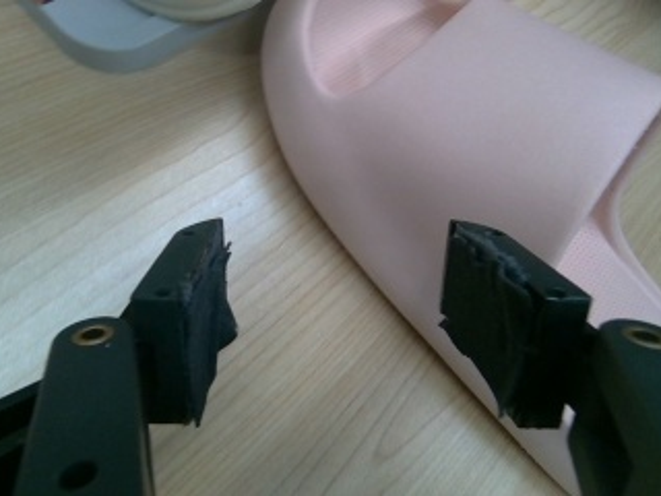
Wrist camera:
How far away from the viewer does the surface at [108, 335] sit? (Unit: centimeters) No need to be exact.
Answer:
7 centimeters
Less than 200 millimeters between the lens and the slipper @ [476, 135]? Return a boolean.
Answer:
true
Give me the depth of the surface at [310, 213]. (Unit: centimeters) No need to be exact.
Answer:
18 centimeters
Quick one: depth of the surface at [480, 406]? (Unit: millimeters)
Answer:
177 millimeters
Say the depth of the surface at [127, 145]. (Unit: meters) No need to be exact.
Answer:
0.16 meters
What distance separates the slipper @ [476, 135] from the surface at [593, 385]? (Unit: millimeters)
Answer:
82 millimeters
